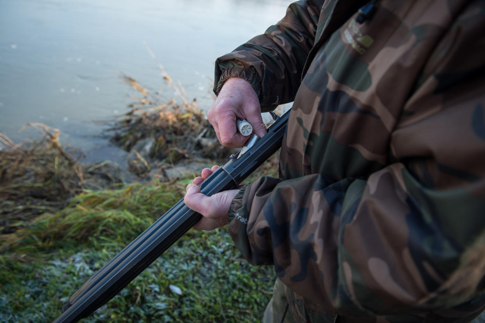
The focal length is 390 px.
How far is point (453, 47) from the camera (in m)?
0.374
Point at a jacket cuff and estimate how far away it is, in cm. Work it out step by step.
Location: (236, 73)
Endpoints: (214, 72), (260, 81)
Size in pixels = sqrt((260 - 214)^2 + (81 - 72)^2) = 47 px
Actual size ≈ 8.5 cm
Distance = focal length * actual size / size in pixels = 390 * 8.5 / 47 = 70.5 cm
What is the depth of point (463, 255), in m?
0.363
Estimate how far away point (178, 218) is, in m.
0.601
